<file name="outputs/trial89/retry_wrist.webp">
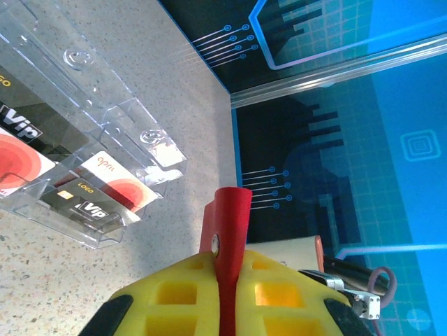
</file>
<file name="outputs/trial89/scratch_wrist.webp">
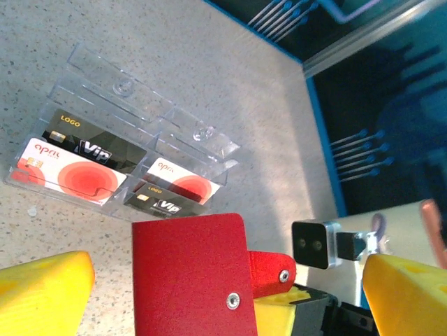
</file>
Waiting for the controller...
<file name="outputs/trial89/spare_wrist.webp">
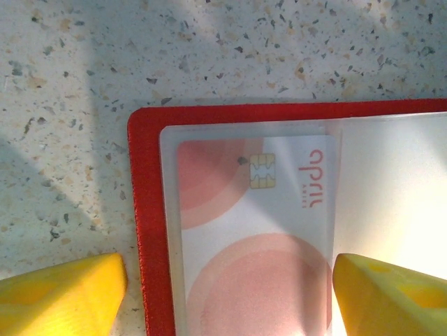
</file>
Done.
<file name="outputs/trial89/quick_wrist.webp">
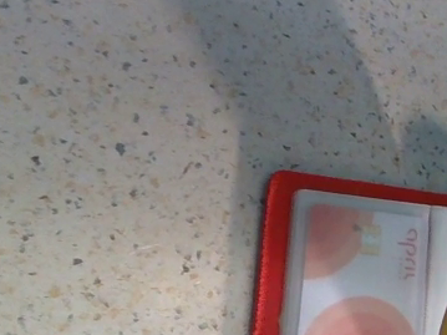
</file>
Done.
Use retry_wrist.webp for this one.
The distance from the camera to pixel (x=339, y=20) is 64.1 centimetres.
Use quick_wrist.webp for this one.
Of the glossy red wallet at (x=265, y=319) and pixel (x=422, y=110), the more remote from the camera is pixel (x=422, y=110).
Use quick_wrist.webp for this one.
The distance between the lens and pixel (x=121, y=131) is 16.5 centimetres.
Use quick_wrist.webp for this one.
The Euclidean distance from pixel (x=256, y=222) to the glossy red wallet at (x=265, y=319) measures 3.4 centimetres.
